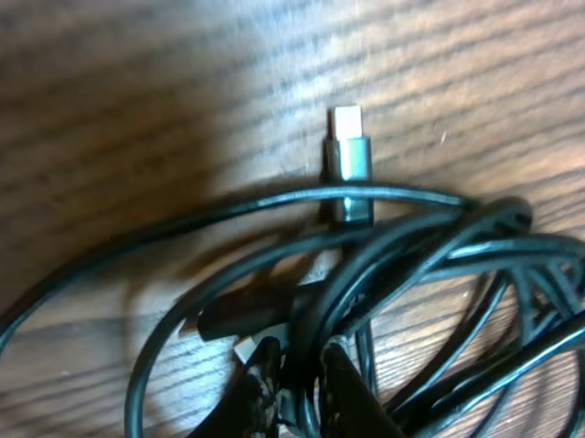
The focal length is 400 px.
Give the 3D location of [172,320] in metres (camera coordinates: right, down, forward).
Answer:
(-0.031, 0.027, 0.105)

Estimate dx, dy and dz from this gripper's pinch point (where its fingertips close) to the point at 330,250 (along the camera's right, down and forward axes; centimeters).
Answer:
(0.9, -2.5, 1.7)

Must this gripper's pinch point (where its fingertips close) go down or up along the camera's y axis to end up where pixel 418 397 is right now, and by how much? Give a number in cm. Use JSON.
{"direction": "down", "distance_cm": 2.9}

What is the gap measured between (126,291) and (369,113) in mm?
77

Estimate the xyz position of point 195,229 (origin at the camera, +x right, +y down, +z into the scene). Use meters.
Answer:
(-0.024, 0.003, 0.099)

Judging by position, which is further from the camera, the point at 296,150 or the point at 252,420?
the point at 296,150

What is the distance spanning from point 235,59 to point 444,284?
94mm

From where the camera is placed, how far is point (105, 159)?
9.0 cm

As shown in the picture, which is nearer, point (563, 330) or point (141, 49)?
point (141, 49)

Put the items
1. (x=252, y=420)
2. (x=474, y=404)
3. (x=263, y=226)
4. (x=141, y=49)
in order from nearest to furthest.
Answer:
1. (x=252, y=420)
2. (x=141, y=49)
3. (x=263, y=226)
4. (x=474, y=404)

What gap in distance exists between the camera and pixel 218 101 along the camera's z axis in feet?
0.303

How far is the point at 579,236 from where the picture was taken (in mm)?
139

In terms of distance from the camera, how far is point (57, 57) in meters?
0.081

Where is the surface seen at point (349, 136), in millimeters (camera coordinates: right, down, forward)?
(14, -21, 100)

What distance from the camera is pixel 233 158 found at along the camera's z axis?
0.097 m

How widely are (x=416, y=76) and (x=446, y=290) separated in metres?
0.070

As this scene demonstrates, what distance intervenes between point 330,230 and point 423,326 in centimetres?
5.4

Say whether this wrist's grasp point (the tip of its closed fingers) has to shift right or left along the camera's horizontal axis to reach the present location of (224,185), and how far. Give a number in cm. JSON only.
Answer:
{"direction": "left", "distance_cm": 1.9}

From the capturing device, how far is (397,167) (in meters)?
0.110

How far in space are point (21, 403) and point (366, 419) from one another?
0.094 m

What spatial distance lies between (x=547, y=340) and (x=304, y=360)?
77mm

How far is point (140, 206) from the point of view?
9.5 cm

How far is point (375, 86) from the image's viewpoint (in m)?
0.101

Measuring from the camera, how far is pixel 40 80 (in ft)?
0.269

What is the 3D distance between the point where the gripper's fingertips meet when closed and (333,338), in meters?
0.013

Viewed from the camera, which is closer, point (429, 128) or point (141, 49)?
point (141, 49)

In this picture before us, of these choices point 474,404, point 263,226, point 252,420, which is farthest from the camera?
point 474,404
